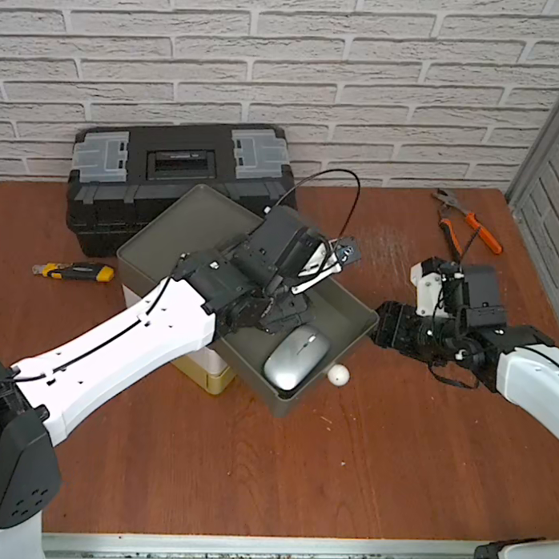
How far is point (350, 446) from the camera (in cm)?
89.6
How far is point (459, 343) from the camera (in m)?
0.673
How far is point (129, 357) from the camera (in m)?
0.498
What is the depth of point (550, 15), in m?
0.959
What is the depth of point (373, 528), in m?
0.821
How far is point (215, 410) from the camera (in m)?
0.935
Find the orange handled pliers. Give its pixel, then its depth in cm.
(446, 207), 120.7 cm
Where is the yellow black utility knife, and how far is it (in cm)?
(54, 270), 108.5 cm
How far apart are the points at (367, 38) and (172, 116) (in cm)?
38.2
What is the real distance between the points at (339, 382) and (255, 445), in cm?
19.7
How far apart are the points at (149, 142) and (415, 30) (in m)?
0.500
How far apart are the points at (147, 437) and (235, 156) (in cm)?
50.3
